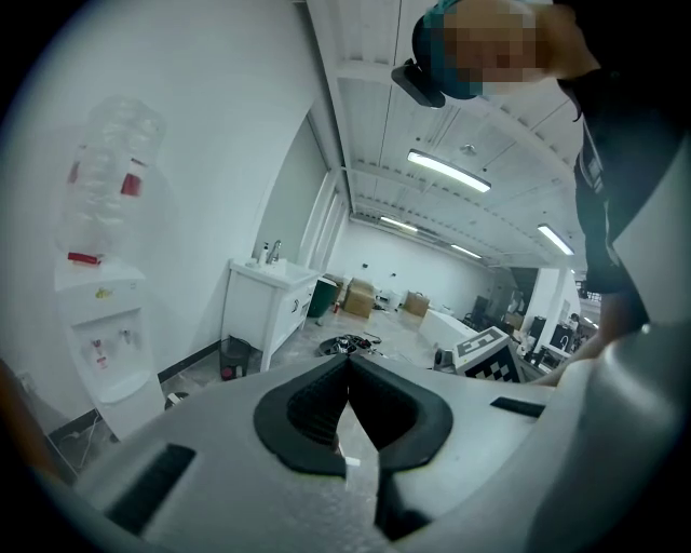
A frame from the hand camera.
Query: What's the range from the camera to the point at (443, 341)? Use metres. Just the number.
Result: 2.58
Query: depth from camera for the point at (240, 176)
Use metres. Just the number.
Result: 0.87
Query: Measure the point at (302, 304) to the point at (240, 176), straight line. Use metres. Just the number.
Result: 1.31
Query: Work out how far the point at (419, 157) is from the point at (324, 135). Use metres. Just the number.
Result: 1.31
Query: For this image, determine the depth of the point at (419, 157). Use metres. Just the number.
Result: 1.68
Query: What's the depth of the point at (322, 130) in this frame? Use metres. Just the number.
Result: 1.74
